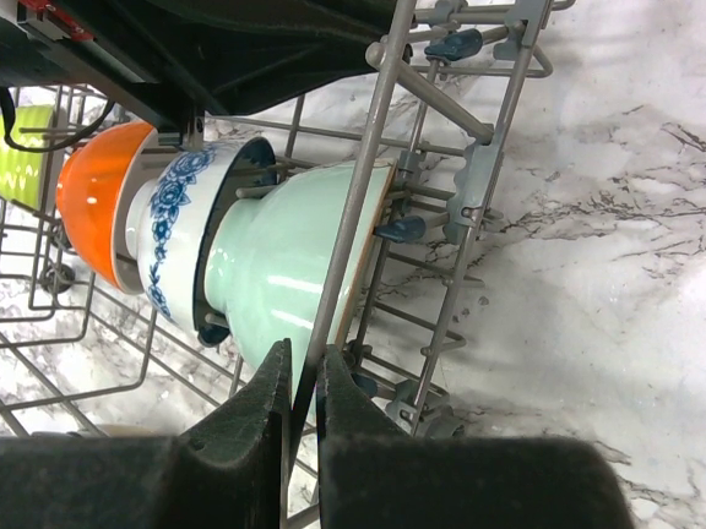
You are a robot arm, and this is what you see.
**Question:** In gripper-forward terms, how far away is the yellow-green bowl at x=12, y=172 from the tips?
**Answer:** 10.8 in forward.

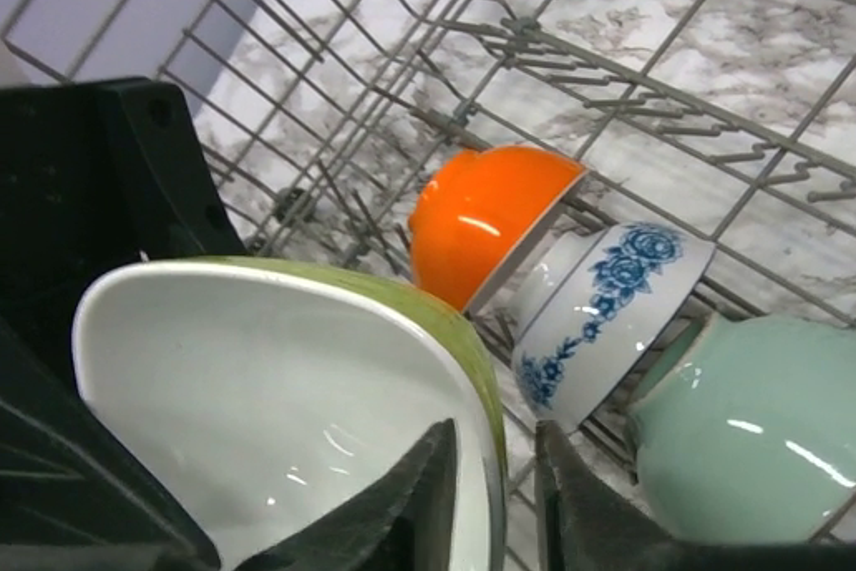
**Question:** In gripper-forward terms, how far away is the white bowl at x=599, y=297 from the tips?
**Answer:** 4.0 in forward.

